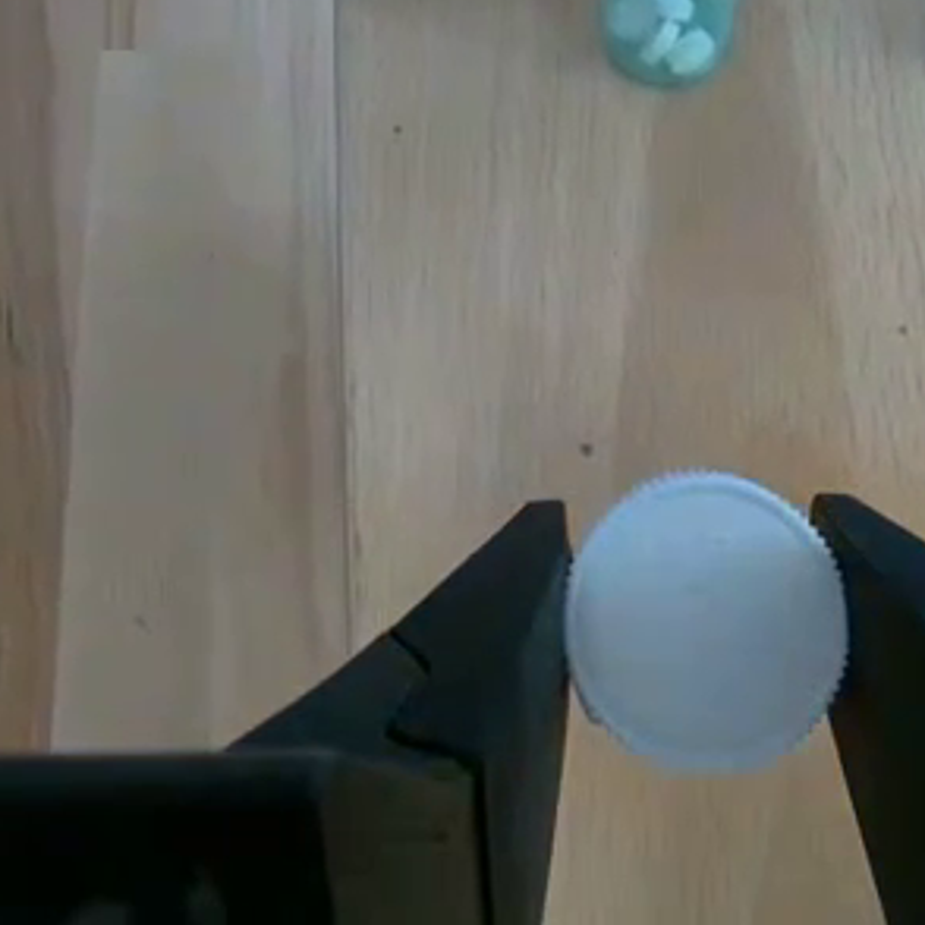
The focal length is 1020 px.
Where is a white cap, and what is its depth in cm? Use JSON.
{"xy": [703, 580], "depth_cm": 9.2}
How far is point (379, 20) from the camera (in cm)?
18.0
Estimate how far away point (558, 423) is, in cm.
16.1
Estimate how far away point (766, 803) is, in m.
0.147
